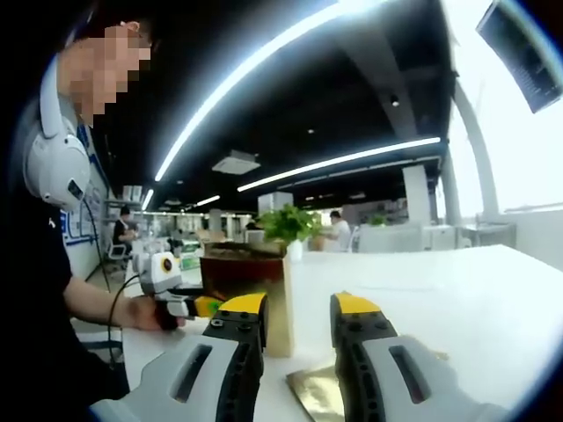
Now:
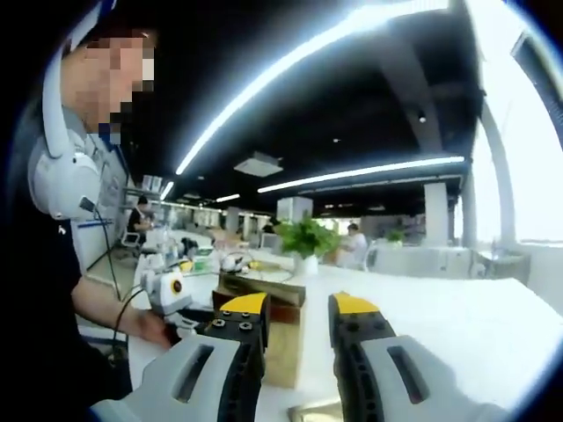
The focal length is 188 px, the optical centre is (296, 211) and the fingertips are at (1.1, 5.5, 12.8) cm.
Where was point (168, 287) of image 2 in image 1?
[158, 265]
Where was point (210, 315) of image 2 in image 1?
[200, 291]
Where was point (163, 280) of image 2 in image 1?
[153, 258]
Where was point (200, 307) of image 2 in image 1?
[190, 286]
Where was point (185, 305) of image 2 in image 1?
[175, 285]
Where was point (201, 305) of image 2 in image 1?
[191, 284]
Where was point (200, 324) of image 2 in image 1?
[189, 297]
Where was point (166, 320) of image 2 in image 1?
[157, 298]
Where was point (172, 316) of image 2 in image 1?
[163, 293]
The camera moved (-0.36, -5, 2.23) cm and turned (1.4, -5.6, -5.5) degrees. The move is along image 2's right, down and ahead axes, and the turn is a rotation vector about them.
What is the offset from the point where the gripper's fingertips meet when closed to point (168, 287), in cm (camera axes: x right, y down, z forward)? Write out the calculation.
Match in image 1: (158, 265)
Lens distortion: too large to triangulate
Estimated depth ≈ 23.0 cm
Right of the camera ≈ -20.5 cm
Down from the camera ≈ 12.3 cm
Offset = (right, down, depth) - fingertips = (-20.5, 12.3, 23.0) - (1.1, 5.5, 12.8) = (-21.6, 6.8, 10.2) cm
If I closed now, would that point be between the fingertips? no
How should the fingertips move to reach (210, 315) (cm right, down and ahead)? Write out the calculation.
Match in image 1: (200, 291)
Lens distortion: too large to triangulate
Estimated depth ≈ 26.1 cm
Right of the camera ≈ -14.7 cm
Down from the camera ≈ 17.8 cm
Offset = (right, down, depth) - fingertips = (-14.7, 17.8, 26.1) - (1.1, 5.5, 12.8) = (-15.8, 12.3, 13.3) cm
If I closed now, would that point be between the fingertips? no
